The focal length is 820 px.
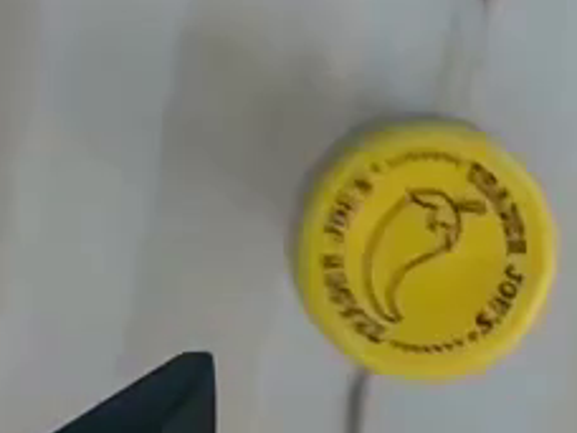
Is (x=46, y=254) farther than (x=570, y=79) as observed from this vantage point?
Yes

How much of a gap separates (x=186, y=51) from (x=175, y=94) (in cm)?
1.4

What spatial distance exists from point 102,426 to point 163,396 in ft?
0.033

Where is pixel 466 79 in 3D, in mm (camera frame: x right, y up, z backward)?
(55, 42, -250)

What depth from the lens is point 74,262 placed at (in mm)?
274

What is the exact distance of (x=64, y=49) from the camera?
0.264 m

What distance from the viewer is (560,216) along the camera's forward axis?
0.253 m

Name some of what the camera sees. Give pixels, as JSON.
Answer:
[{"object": "yellow lid", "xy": [426, 249]}]

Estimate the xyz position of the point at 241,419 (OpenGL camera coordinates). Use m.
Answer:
(-0.015, -0.069, -0.275)

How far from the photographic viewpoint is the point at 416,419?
26.8cm

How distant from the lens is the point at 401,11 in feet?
0.820

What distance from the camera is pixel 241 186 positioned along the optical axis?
0.865 feet

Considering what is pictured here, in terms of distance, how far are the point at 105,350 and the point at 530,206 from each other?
14.7 cm

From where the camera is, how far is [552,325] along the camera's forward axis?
0.258 meters

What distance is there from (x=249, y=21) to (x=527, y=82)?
0.088 meters

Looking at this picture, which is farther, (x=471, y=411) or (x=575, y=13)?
(x=471, y=411)

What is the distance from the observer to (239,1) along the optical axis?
0.255 meters
